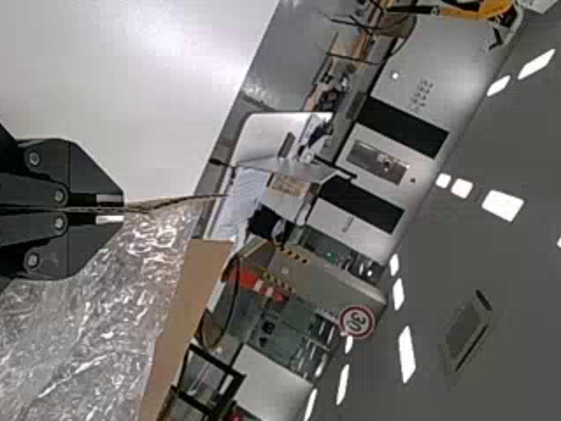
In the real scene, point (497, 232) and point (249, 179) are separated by 435 centimeters, point to point.
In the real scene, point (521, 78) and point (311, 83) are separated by 500 centimeters, point to point.
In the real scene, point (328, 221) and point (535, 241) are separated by 731 centimeters, point to point.
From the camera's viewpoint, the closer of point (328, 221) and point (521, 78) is point (521, 78).
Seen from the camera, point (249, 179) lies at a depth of 118 centimeters.
